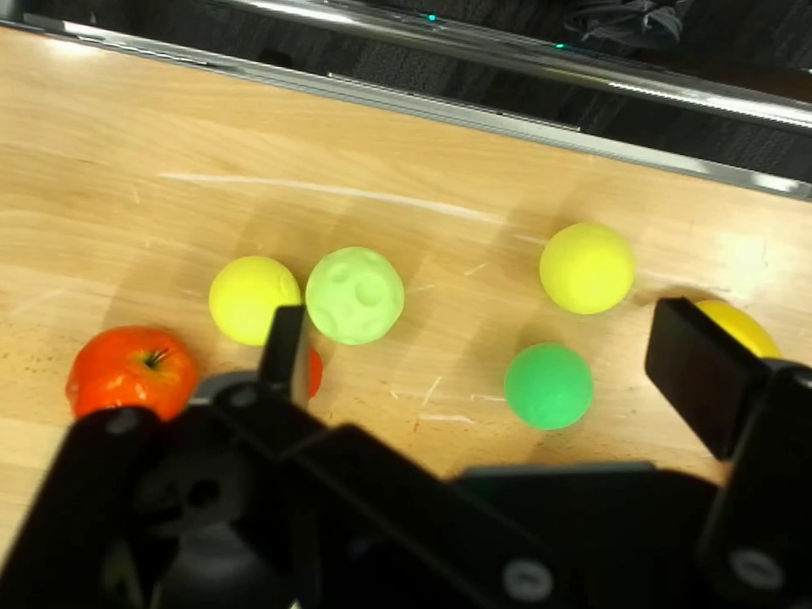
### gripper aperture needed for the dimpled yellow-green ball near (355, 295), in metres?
Something like 0.064 metres.

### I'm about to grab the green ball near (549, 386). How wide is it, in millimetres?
I'd estimate 59 millimetres.

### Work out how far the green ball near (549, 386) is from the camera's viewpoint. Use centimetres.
The depth is 41.3 centimetres.

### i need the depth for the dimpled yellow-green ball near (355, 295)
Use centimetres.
Depth: 39.3 centimetres.

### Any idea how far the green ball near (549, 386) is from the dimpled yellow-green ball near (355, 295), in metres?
Around 0.142 metres, point to point.

